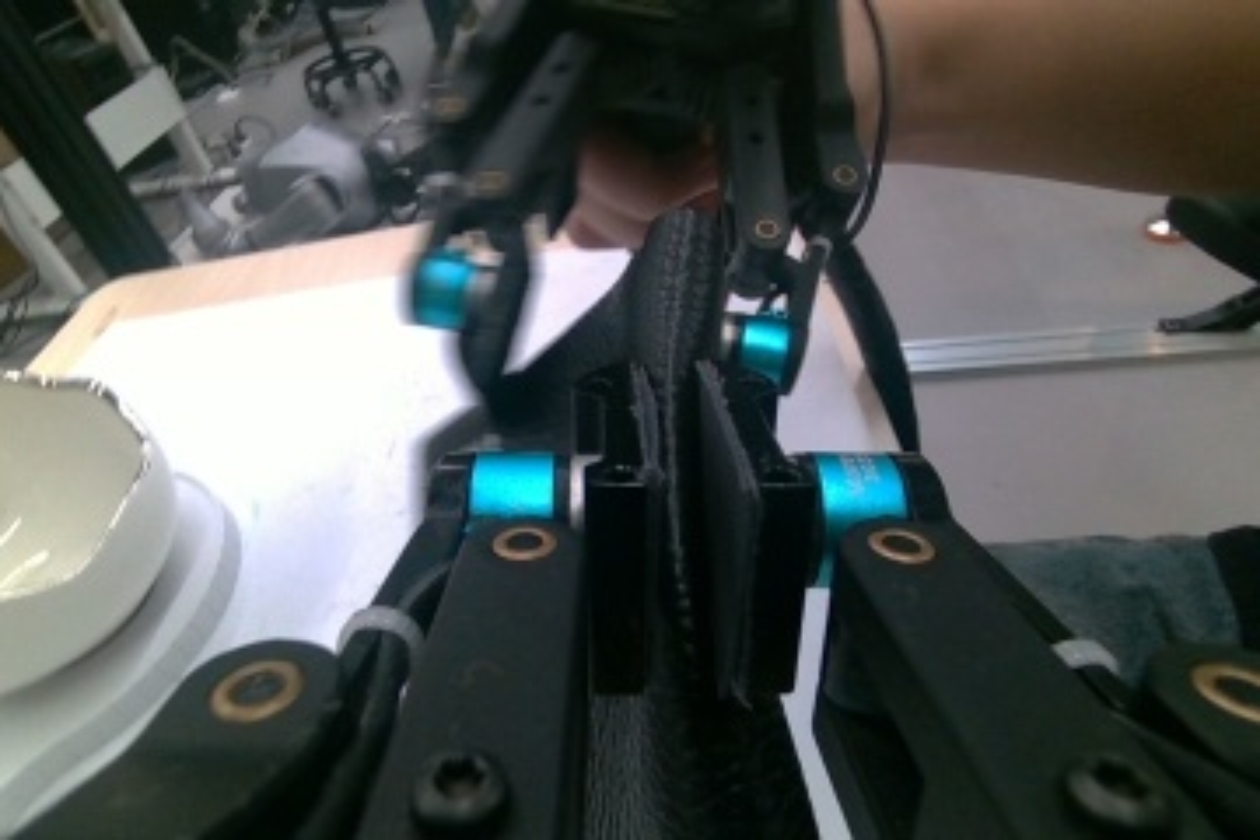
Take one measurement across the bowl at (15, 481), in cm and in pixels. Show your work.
True span: about 13.4 cm
Edges: (17, 372), (17, 687)
Span in the image = 687 - 372 = 315 px
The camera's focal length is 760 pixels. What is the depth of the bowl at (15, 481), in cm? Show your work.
Depth = focal length * true span / span in the image = 760 * 13.4 / 315 = 32.3 cm
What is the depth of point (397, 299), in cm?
51.5
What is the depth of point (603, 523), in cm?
8.2
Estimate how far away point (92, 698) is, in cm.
29.9
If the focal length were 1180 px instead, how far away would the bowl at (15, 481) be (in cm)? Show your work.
Depth = focal length * true span / span in the image = 1180 * 13.4 / 315 = 50.2 cm
